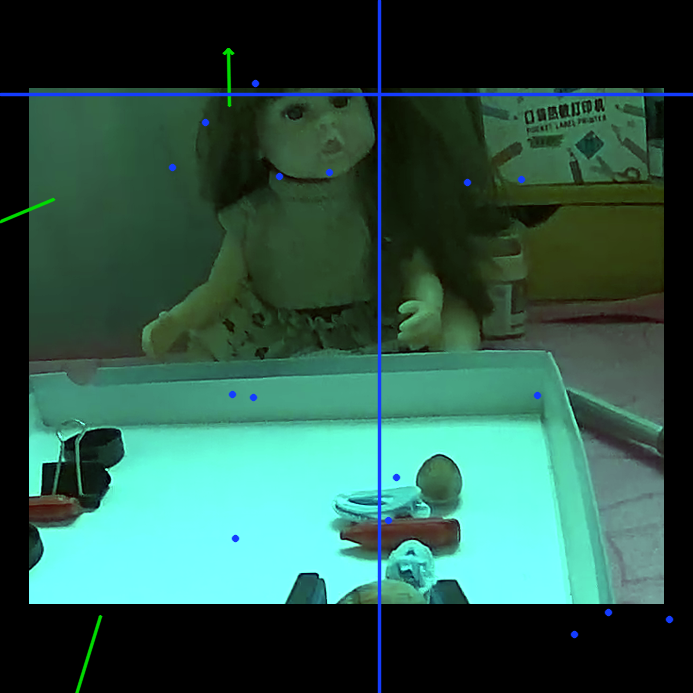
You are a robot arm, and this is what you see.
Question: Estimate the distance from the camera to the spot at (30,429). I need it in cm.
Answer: about 39.0 cm

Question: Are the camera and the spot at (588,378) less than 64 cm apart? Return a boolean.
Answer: true

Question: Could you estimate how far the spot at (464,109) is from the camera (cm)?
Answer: about 42.7 cm

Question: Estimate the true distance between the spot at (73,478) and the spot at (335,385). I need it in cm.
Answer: about 14.0 cm

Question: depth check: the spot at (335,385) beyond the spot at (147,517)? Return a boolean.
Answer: true

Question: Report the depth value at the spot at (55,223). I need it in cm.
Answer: about 52.5 cm

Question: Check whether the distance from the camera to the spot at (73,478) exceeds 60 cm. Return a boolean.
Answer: false

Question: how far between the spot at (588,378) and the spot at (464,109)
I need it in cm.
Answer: about 18.4 cm

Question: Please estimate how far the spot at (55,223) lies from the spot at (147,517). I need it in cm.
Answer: about 31.8 cm

